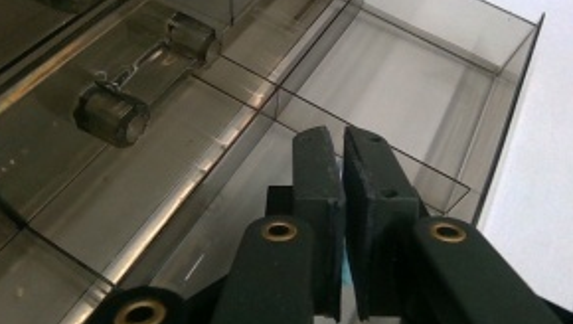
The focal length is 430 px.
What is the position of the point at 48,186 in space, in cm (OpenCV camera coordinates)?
(-4.7, 0.5, 8.6)

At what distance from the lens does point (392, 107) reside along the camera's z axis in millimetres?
159

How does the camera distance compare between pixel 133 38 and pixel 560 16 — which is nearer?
pixel 133 38

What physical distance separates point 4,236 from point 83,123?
0.03 metres

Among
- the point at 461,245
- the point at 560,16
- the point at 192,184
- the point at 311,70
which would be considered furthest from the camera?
the point at 560,16

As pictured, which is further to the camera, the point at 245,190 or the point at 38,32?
the point at 245,190

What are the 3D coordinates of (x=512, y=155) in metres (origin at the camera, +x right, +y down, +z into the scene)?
(0.082, -0.003, 0.153)

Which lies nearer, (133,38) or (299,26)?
(133,38)

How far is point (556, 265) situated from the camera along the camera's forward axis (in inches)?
5.22

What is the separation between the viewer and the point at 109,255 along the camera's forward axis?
0.12 metres

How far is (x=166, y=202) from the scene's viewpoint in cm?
13.1

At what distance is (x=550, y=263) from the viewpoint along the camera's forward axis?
0.435ft

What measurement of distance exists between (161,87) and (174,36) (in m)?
0.01

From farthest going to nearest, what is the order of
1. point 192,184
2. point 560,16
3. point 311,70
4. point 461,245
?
1. point 560,16
2. point 311,70
3. point 192,184
4. point 461,245

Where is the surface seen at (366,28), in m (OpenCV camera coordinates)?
(0.034, -0.057, 0.179)

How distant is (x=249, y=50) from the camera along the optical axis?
167 mm

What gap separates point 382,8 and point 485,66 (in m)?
0.05

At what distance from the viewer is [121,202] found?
130 millimetres

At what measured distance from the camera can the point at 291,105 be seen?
15.4 cm

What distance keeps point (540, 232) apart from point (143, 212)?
0.412 ft

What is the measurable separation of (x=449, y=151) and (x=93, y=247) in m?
0.12

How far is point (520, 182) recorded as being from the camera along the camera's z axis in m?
0.15

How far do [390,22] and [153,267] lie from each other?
0.441 ft
